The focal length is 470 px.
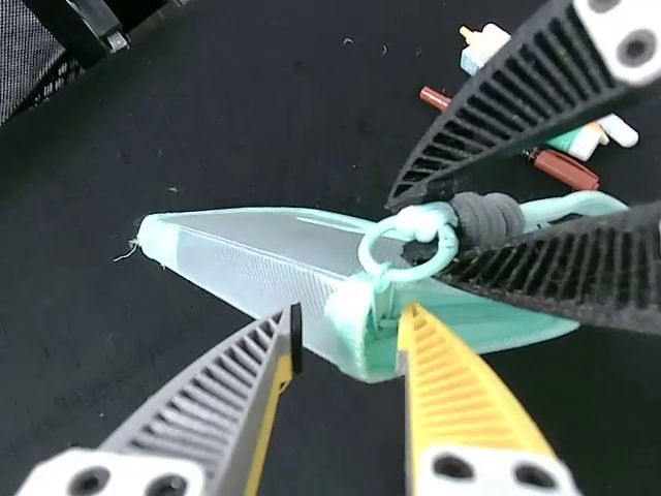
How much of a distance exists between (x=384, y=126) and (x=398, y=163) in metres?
0.04

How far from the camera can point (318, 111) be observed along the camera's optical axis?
0.38 meters

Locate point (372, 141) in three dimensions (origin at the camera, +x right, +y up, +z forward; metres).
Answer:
(0.040, 0.077, 0.354)

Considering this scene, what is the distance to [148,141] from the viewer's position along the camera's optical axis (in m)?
0.40

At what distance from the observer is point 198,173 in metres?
0.38

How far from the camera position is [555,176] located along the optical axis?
0.31 metres

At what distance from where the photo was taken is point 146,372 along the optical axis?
325 mm

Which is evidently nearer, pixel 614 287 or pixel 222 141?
pixel 614 287

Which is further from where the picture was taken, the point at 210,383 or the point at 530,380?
the point at 530,380

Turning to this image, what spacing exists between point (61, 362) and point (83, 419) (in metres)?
0.05

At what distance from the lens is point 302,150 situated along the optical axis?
1.199 feet

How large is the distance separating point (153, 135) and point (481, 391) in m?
0.38

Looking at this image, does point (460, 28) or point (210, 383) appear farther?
point (460, 28)

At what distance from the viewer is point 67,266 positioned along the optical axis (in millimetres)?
374

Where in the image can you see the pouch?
(247, 258)

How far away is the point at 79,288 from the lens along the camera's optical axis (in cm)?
36.3

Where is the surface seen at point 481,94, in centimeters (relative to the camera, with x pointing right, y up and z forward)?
(3.4, 3.1, 9.9)

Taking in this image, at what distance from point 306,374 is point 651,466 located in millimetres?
193
